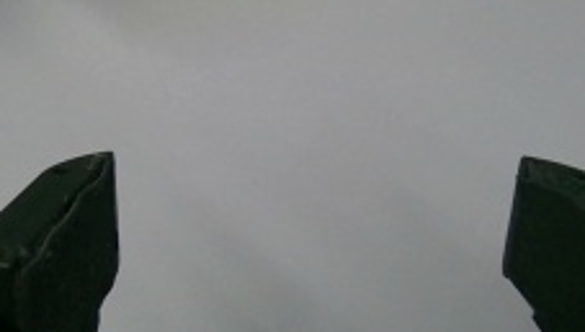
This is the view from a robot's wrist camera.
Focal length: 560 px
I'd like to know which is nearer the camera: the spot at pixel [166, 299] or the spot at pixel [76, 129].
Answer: The spot at pixel [166, 299].
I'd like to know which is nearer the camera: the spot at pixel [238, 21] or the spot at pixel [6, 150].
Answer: The spot at pixel [6, 150].
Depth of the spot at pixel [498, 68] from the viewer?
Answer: About 236 millimetres from the camera.
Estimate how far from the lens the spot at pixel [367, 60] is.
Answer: Depth: 247 millimetres.
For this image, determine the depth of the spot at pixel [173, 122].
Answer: The camera is 234 millimetres from the spot at pixel [173, 122].
